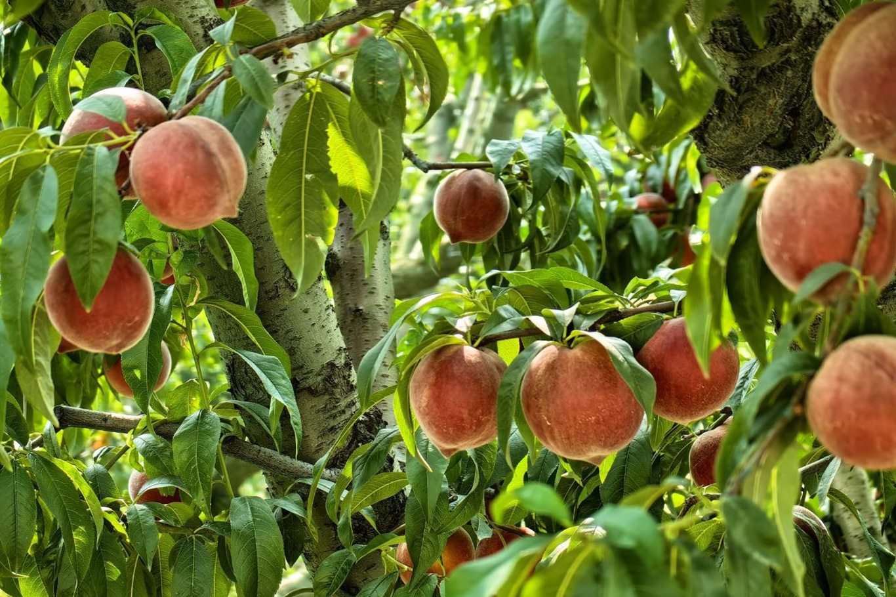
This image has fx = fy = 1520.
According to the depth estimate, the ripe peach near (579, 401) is 35.0 inches from the camera.
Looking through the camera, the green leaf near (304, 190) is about 35.9 inches away.
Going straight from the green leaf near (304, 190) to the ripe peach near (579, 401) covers 8.1 inches.
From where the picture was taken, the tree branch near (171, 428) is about 49.0 inches away.
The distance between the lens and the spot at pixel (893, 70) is 27.8 inches.
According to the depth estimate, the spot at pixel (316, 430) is 50.8 inches from the camera.
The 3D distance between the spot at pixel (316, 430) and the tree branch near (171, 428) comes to 4.9 inches.
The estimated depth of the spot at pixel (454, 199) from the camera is 50.5 inches.
